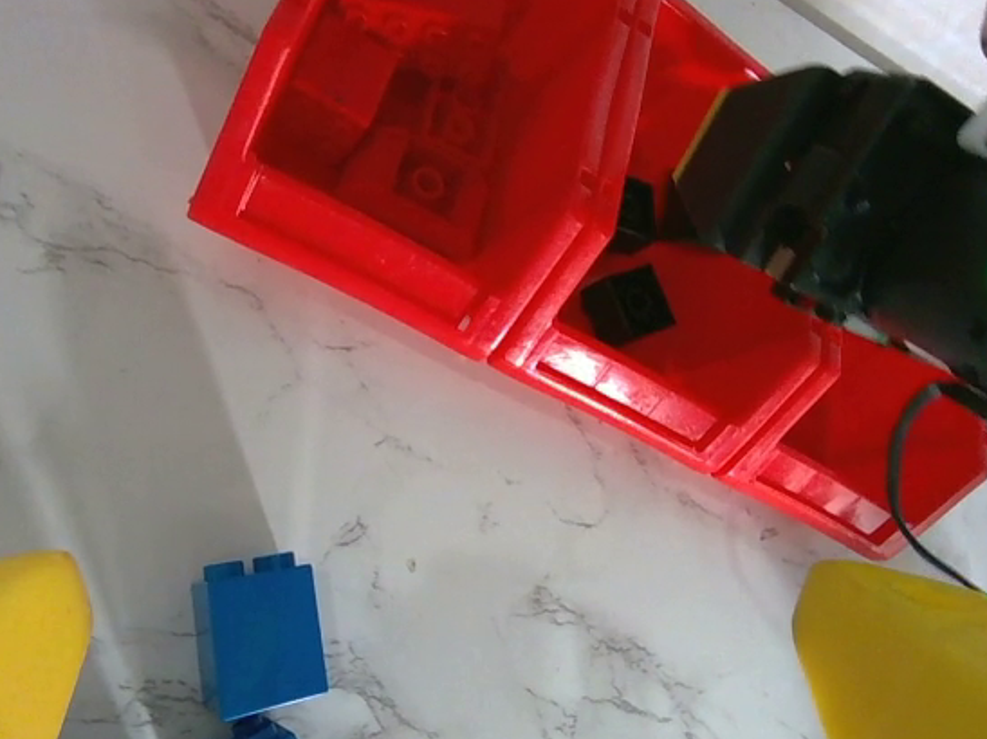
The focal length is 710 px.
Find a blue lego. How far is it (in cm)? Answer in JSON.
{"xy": [258, 620], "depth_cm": 20.6}
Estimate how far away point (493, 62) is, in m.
0.30
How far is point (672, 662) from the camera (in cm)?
31.0
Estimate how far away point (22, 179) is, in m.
0.24
